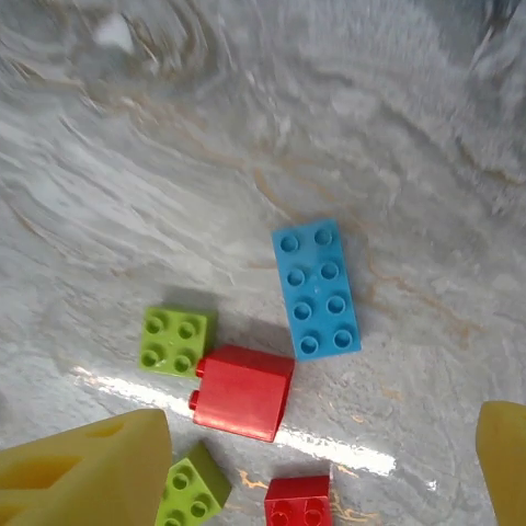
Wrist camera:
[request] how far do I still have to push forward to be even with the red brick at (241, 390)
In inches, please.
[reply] 3.2 inches
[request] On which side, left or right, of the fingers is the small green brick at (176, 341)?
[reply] Left
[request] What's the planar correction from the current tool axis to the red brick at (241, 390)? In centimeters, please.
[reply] 3.5 centimeters to the left, then 6.2 centimeters down
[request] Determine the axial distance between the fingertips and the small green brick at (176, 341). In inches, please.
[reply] 4.0 inches
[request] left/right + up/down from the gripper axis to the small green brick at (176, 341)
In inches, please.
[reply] 2.7 inches to the left, then 2.0 inches down
